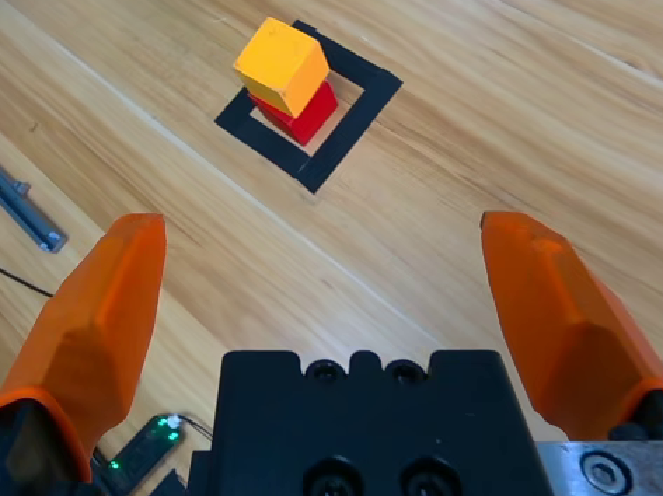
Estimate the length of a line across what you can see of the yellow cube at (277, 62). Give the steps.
Real size ≈ 5.0 cm
Opposite edges: (249, 43), (317, 89)
Size in the image = √((317 − 249)² + (89 − 43)²) = 82 px
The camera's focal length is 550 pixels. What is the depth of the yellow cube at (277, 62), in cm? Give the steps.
Distance from the camera = focal length × real size ÷ size in the image = 550 × 5.0 ÷ 82 = 33.5 cm
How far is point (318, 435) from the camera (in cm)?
7.1
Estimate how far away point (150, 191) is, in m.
0.420
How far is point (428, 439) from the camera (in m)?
0.071
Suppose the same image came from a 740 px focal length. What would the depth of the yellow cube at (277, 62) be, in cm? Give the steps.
Distance from the camera = focal length × real size ÷ size in the image = 740 × 5.0 ÷ 82 = 45.1 cm
